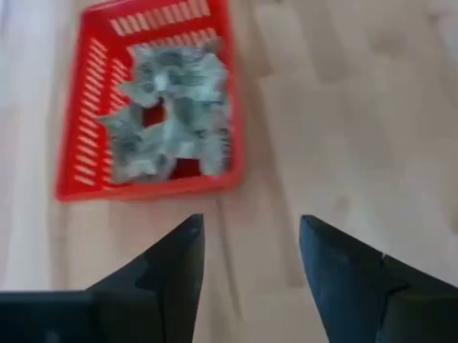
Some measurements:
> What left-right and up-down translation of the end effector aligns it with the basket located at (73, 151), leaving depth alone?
left by 11 cm, up by 0 cm
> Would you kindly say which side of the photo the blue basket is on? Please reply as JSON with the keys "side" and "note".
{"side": "left", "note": "The basket is red, not blue."}
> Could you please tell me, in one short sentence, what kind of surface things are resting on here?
They are resting on a light, wood-look surface.
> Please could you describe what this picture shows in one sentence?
A slightly blurry view from above shows two dark gripper fingers near a red basket with slotted sides, which holds crumpled grey-green material, on a pale wood-look surface.
